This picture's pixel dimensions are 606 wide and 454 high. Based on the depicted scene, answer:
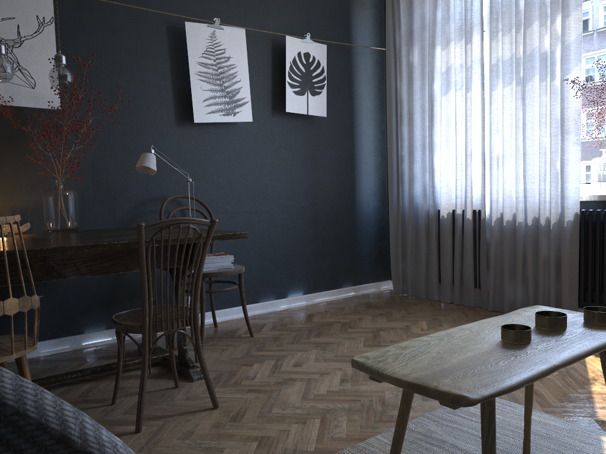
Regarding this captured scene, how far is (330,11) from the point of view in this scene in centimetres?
433

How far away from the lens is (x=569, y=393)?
2264 millimetres

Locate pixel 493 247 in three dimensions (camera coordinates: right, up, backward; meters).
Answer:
(1.37, -0.09, -3.77)

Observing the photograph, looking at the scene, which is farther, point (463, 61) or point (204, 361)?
point (463, 61)

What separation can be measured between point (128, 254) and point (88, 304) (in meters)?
1.08

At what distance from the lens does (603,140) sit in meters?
3.54

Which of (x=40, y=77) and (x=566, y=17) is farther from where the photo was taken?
(x=566, y=17)

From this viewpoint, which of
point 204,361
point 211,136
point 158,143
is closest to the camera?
point 204,361

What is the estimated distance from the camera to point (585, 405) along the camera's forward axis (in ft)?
6.99

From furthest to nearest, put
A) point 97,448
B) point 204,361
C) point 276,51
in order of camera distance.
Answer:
1. point 276,51
2. point 204,361
3. point 97,448

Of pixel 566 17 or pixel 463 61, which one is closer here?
pixel 566 17

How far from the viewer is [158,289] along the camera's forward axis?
139 inches

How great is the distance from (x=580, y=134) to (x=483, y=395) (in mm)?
2962

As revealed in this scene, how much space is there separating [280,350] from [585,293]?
1999 millimetres

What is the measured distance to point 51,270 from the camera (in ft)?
7.15

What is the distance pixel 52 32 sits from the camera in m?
2.97

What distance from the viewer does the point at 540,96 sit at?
341cm

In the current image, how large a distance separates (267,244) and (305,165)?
0.73 meters

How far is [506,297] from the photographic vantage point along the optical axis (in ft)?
12.2

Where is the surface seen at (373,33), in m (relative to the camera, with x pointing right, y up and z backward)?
(0.62, 1.79, -4.64)

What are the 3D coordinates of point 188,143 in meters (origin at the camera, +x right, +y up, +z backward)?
(-0.79, 0.63, -3.61)

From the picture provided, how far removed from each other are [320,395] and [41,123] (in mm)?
2216

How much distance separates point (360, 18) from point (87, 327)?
10.9 feet
